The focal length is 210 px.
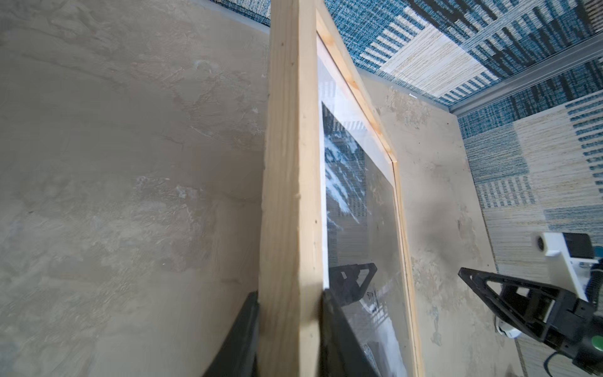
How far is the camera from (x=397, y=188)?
1.171 feet

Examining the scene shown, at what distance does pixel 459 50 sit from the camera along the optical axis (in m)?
0.453

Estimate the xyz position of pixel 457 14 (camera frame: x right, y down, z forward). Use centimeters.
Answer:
(29.8, -28.1, 37.6)

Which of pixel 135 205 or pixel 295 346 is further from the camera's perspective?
pixel 135 205

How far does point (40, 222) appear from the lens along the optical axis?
160mm

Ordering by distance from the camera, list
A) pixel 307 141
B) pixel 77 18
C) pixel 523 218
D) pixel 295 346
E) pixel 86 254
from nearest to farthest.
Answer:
pixel 295 346 → pixel 307 141 → pixel 86 254 → pixel 77 18 → pixel 523 218

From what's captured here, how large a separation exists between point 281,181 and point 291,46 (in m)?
0.065

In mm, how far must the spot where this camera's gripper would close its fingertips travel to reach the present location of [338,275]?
56

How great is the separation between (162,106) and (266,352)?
0.766 ft

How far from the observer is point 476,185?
2.030ft

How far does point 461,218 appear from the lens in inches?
19.35

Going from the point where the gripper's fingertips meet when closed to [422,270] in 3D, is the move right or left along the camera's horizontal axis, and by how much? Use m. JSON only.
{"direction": "right", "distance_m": 0.237}

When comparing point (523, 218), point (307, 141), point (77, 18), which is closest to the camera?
point (307, 141)

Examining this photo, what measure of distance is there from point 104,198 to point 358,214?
220mm

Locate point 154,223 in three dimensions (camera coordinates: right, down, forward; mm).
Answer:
(-126, 35, 195)

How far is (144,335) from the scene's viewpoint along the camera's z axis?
0.175 m

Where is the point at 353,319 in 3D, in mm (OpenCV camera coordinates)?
(44, 91, 149)

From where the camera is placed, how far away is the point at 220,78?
0.861 feet

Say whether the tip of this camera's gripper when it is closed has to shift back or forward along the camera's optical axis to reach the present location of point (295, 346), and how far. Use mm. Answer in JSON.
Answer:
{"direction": "back", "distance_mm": 22}

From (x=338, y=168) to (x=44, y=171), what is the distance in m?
0.231

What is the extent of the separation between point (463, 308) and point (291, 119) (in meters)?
0.531

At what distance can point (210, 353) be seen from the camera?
193mm

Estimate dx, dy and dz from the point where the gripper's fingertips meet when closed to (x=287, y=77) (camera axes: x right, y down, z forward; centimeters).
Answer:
(-0.1, -9.9, 0.8)

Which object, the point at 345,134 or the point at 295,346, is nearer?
the point at 295,346

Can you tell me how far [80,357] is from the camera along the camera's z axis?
0.155 metres

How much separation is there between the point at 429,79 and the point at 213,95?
534 millimetres

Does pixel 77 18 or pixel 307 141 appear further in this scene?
pixel 77 18
